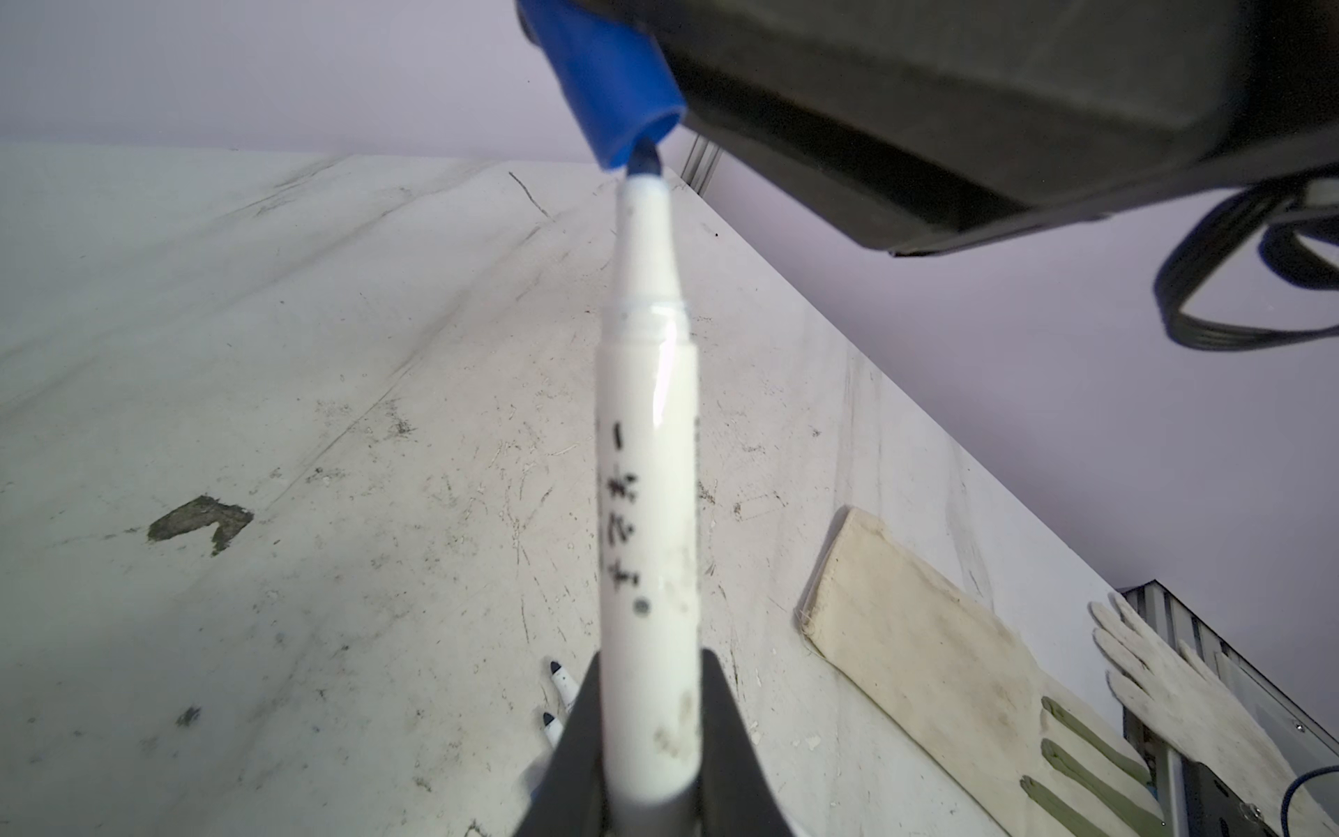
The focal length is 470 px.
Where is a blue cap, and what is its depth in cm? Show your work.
Location: (613, 88)
Opposite edges: (561, 88), (650, 39)
Apparent span = sqrt((650 - 561)^2 + (88 - 39)^2) = 102 px
True span: about 1.3 cm
Depth = focal length * true span / apparent span = 470 * 1.3 / 102 = 6.0 cm
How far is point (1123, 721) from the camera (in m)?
0.36
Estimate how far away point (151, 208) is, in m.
0.28
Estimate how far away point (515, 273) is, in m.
0.39
